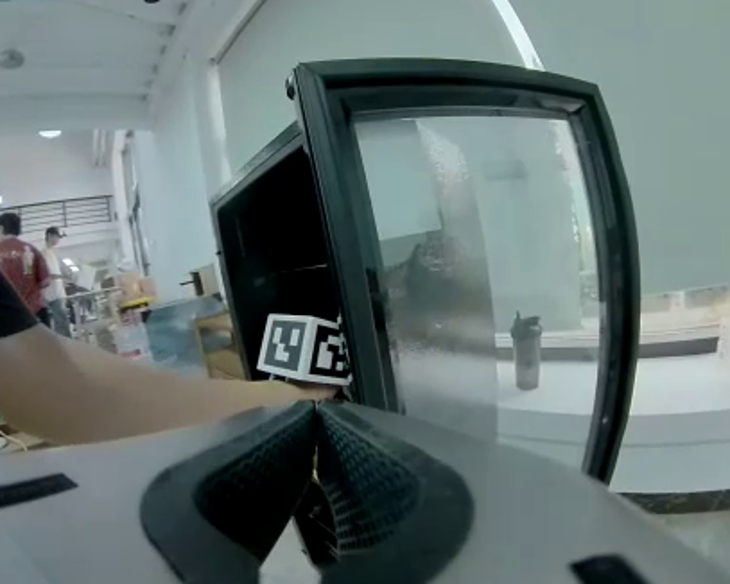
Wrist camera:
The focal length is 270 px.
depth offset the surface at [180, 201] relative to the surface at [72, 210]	-1.87 m.
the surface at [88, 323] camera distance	1.93 m.
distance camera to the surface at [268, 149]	0.31 m.
